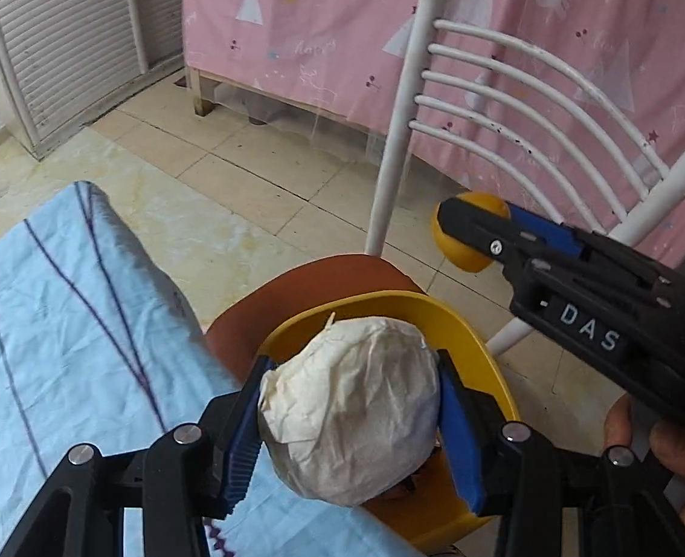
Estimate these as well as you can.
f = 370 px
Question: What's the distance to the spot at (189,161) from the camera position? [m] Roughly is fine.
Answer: Roughly 1.35 m

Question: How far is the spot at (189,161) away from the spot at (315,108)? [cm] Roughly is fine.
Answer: Roughly 56 cm

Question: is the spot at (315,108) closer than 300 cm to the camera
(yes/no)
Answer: Yes

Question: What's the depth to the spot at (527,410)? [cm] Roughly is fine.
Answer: Roughly 95 cm

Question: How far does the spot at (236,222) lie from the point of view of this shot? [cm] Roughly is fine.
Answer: Roughly 120 cm

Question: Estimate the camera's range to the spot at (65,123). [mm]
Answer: Roughly 1344 mm

